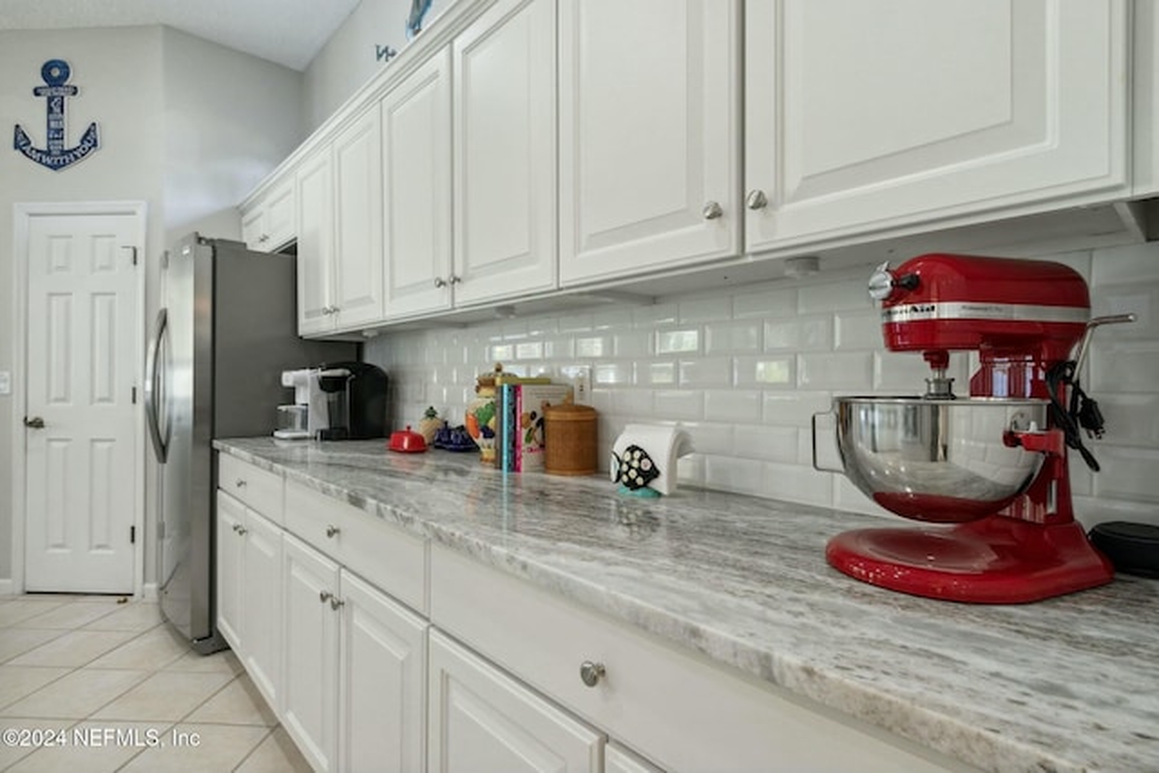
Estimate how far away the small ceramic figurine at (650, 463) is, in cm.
134.2
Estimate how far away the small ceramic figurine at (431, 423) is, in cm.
235.0
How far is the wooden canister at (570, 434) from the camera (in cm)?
167.7
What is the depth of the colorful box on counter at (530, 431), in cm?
174.3
